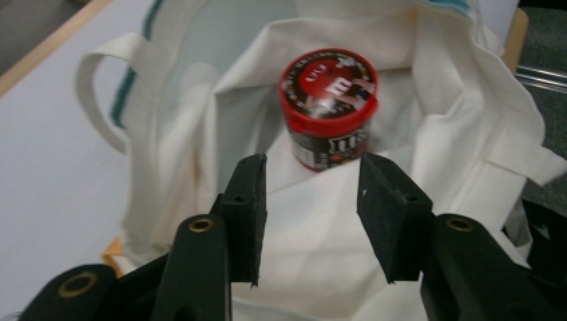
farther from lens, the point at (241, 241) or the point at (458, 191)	point at (458, 191)
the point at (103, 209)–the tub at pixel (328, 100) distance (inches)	8.4
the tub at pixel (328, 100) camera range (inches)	7.1
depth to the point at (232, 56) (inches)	10.2
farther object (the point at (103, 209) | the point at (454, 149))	point at (103, 209)
